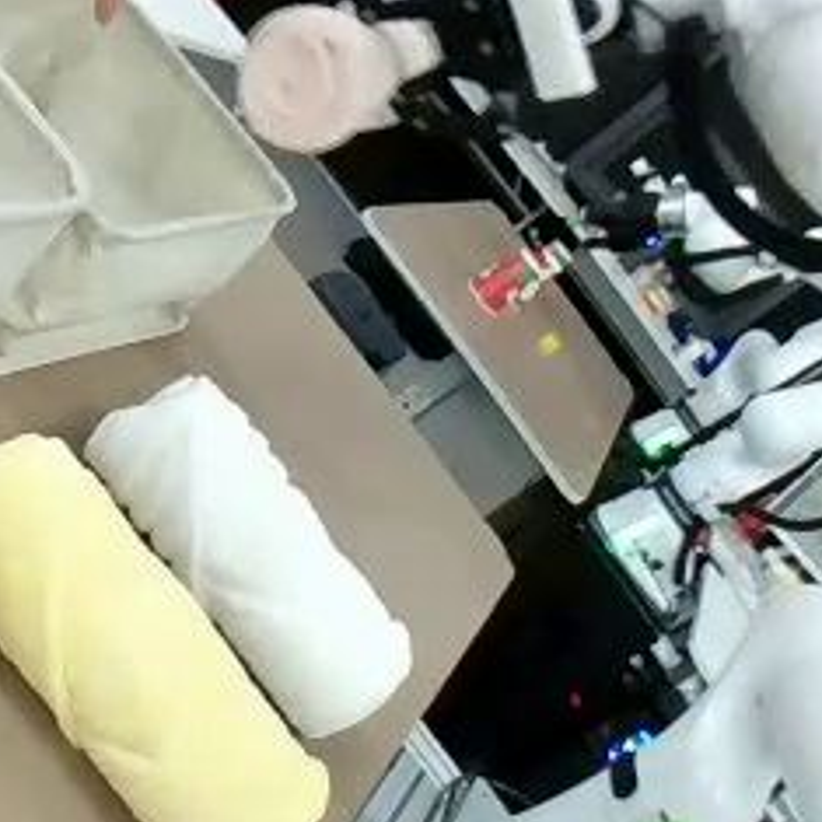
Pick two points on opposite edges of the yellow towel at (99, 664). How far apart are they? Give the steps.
True size ≈ 7.8 cm
Endpoints: (47, 705), (188, 596)
Size in pixels = sqrt((188 - 47)^2 + (705 - 596)^2) = 178 px
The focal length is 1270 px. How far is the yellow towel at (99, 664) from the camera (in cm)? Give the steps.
Distance = focal length * true size / size in pixels = 1270 * 7.8 / 178 = 55.7 cm
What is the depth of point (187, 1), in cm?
152.0
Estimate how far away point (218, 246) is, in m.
0.775
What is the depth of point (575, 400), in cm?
224.1
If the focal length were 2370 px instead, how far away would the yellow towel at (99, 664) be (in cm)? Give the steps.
Distance = focal length * true size / size in pixels = 2370 * 7.8 / 178 = 103.9 cm
